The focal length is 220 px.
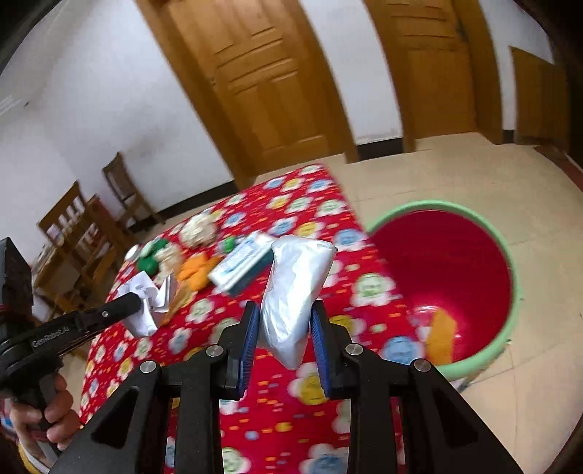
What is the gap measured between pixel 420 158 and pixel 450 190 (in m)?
0.410

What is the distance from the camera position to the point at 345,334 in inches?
3.65

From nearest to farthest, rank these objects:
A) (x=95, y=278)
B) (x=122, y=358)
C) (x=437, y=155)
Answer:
(x=122, y=358) < (x=95, y=278) < (x=437, y=155)

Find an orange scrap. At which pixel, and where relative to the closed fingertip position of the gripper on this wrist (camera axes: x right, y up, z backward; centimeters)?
(439, 335), offset (28.8, -12.6, -20.2)

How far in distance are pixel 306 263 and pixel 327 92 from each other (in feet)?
4.781

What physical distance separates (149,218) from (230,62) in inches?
69.21

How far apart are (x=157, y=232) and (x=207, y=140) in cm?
110.3

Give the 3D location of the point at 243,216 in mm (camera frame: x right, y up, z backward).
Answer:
(-75, 58, -391)

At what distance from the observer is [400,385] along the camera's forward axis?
6.1 cm

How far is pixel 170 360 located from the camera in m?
0.230

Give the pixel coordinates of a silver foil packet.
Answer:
(295, 288)

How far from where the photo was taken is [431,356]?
30.5 cm

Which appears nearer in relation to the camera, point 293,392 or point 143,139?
point 293,392

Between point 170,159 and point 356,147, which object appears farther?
point 170,159

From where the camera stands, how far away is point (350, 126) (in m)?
1.301

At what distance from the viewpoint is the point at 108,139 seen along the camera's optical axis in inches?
56.70

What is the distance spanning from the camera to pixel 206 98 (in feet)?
4.296

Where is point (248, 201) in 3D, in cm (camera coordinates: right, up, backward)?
(-7.2, 9.1, -42.0)

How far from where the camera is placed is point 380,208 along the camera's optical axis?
1.092 meters
